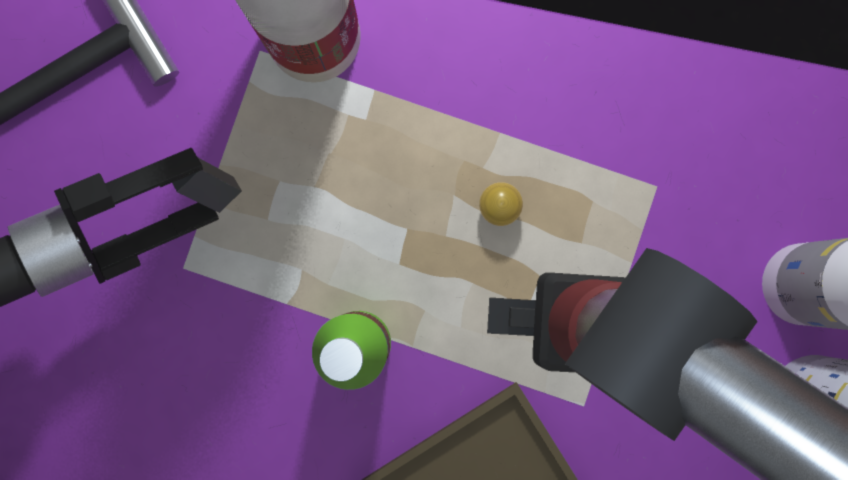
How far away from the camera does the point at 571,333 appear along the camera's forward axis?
0.579 m

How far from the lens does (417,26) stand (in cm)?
101.7

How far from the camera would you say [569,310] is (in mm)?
588

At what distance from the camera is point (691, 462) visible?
1.001m

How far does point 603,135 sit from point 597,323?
53.3 cm

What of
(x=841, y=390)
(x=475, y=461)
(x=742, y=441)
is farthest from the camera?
(x=475, y=461)

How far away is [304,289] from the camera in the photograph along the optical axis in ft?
3.300

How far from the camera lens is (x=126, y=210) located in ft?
3.309

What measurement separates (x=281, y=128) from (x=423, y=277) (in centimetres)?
19.2

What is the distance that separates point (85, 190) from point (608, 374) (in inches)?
20.64

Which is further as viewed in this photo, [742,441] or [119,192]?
[119,192]

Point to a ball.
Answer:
(501,204)

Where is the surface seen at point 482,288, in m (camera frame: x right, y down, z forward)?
(0.054, 0.045, 1.007)

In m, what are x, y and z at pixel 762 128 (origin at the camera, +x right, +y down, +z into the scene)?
(0.316, -0.104, 1.015)

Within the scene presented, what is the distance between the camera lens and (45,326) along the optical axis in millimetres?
1003

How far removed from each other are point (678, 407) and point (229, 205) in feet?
2.005

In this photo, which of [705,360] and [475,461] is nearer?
[705,360]

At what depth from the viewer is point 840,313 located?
84.2 centimetres
